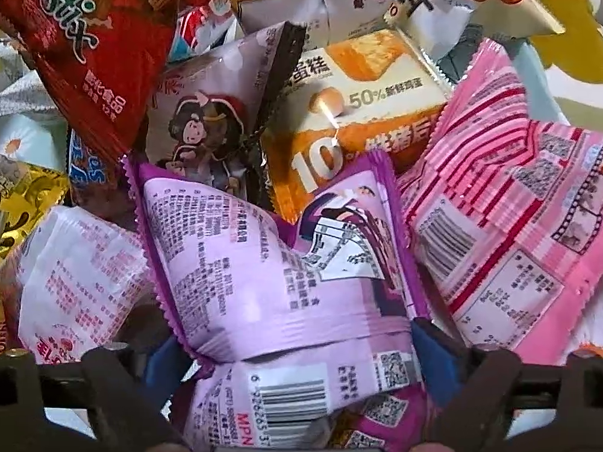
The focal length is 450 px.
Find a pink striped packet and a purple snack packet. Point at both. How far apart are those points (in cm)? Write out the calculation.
Pink striped packet: at (520, 211), depth: about 14.8 cm
Purple snack packet: at (296, 320), depth: about 11.6 cm
Gap in the image plane: about 8.6 cm
Depth gap = 14.8 - 11.6 = 3.2 cm
Straight-line distance = sqrt(gap in the image plane^2 + depth gap^2) = sqrt(8.6^2 + 3.2^2) = 9.2 cm
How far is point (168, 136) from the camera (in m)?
0.161
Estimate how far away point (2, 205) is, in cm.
20.1
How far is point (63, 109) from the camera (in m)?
0.144
